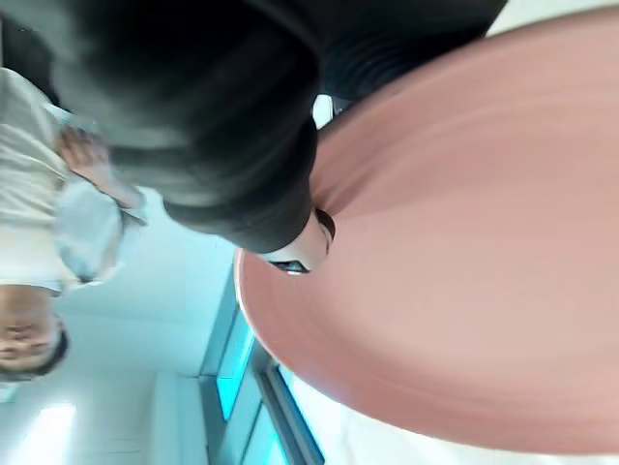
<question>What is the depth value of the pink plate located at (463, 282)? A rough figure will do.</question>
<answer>6 in</answer>
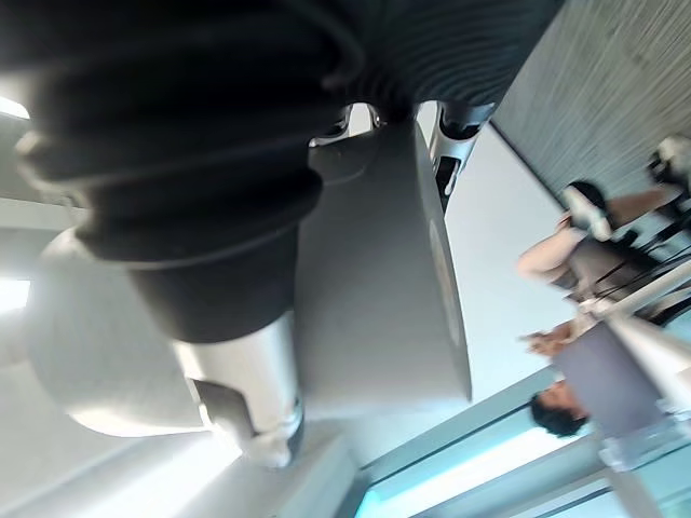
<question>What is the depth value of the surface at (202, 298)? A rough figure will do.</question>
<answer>3 in</answer>
